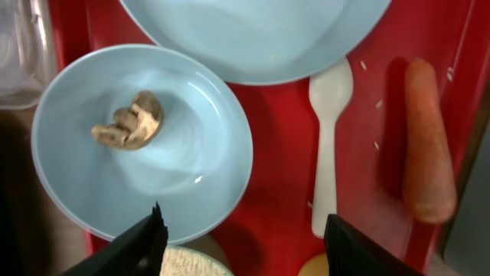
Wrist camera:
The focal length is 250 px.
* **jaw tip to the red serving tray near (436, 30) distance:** 207 mm
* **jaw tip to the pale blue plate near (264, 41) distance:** 126 mm
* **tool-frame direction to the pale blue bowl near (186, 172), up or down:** down
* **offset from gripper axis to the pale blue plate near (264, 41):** right 14 mm; up 57 mm
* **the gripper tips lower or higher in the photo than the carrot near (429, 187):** lower
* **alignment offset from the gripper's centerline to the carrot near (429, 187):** right 144 mm; down 46 mm
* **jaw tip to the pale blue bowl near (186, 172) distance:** 105 mm
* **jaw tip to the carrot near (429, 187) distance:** 173 mm
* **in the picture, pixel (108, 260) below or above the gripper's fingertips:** below
